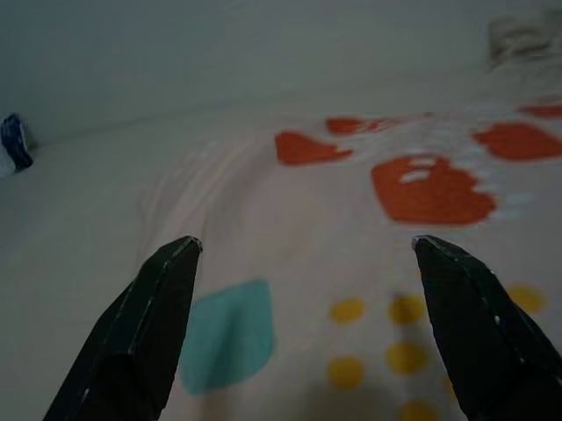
### As seen in the photo, which lies farther from the camera: the surface at 486,161 or the surface at 169,124?
A: the surface at 486,161
B: the surface at 169,124
B

### Which lies at the greater depth: the surface at 168,82 or the surface at 457,237?
A: the surface at 457,237
B: the surface at 168,82
B

### Looking at this photo, what's the depth of the surface at 188,278?
A: 2cm
B: 10cm
C: 1cm
D: 5cm
B

### Depth estimate for the surface at 291,367, please.
A: 7cm
B: 15cm
C: 11cm
D: 5cm
B

### How far is the surface at 537,353 from the surface at 188,278?
A: 8cm
B: 4cm
A

### Work out how far the surface at 537,353 is from the camera's viewpoint.
A: 6cm
B: 4cm
A

### Please determine how far apart the surface at 457,237 and the surface at 169,124 are.
A: 47cm
B: 221cm
C: 132cm
D: 79cm
D

